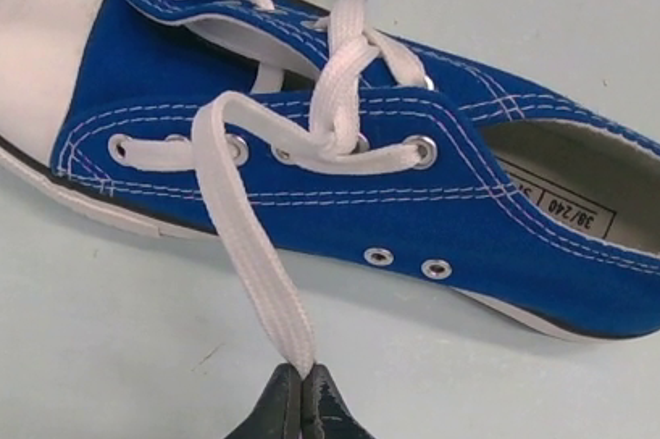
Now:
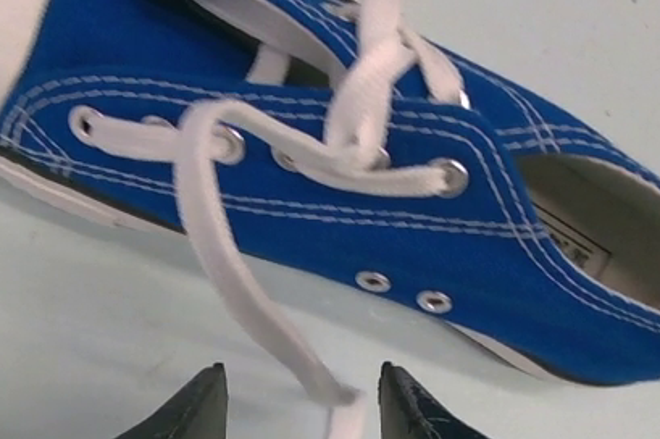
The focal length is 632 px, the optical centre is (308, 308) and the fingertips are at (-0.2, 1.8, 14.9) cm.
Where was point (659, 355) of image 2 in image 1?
[654, 296]
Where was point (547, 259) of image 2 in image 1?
[524, 214]
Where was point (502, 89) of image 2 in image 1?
[465, 69]
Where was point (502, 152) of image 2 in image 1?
[464, 122]
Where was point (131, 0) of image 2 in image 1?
[153, 45]
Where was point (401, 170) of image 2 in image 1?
[378, 150]
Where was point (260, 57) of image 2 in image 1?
[259, 74]
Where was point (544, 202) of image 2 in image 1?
[542, 171]
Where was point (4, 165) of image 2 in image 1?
[63, 193]
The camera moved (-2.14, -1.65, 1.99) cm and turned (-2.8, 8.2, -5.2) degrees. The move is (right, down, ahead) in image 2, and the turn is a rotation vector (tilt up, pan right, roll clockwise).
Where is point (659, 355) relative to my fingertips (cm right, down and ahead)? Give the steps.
In image 1: (654, 296)
Lens distortion: small
With the camera's turn undone = (654, 296) rotated by (2.8, -8.2, 5.2) degrees = (546, 292)
Parallax in x = 546 - 659 = -113 px
Pixels from centre = 546 - 308 = 238 px
Depth = (focal length · move right - pixels from centre · move ahead) / parallax = (632 · (-2.14) - 238 · 1.99) / (-113) = (-1352.48 - 473.62) / (-113) = -1826.1 / (-113) = 16.2 cm
Right of the camera = (x - centre x) · depth / focal length = (659 - 308) · 16.2 / 632 = 9.0 cm
Down from the camera = (y - centre y) · depth / focal length = (355 - 308) · 16.2 / 632 = 1.2 cm
Offset = (right, down, depth) - fingertips = (9.0, 1.2, 16.2) - (-0.2, 1.8, 14.9) = (9.2, -0.6, 1.3) cm
Would the fingertips close on that exact spot? no
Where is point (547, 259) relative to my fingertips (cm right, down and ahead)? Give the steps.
In image 1: (524, 214)
Lens distortion: small
With the camera's turn undone = (524, 214) rotated by (2.8, -8.2, 5.2) degrees = (437, 202)
Parallax in x = 437 - 547 = -110 px
Pixels from centre = 437 - 308 = 129 px
Depth = (focal length · move right - pixels from centre · move ahead) / parallax = (632 · (-2.14) - 129 · 1.99) / (-110) = (-1352.48 - 256.71) / (-110) = -1609.19 / (-110) = 14.6 cm
Right of the camera = (x - centre x) · depth / focal length = (547 - 308) · 14.6 / 632 = 5.5 cm
Down from the camera = (y - centre y) · depth / focal length = (259 - 308) · 14.6 / 632 = -1.1 cm
Offset = (right, down, depth) - fingertips = (5.5, -1.1, 14.6) - (-0.2, 1.8, 14.9) = (5.7, -2.9, -0.3) cm
Would the fingertips close on that exact spot? no
